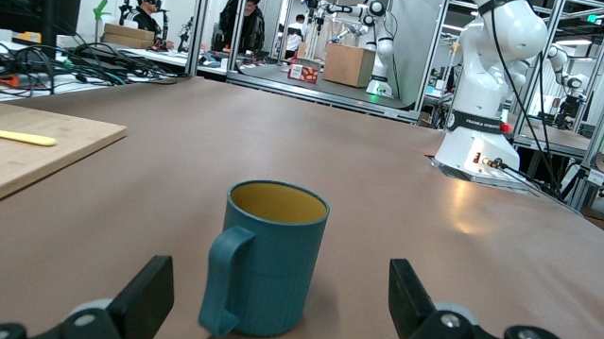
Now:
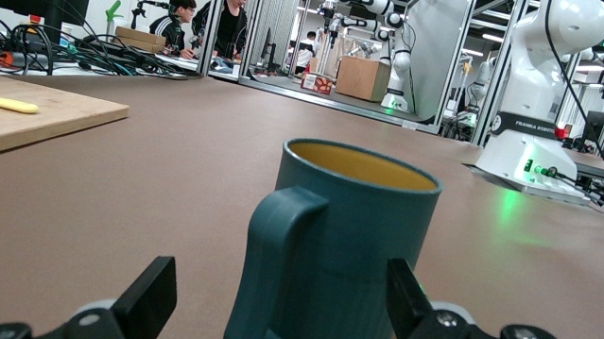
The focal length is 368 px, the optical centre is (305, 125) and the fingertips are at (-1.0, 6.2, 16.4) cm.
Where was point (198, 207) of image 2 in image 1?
[189, 213]
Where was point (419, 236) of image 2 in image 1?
[315, 249]
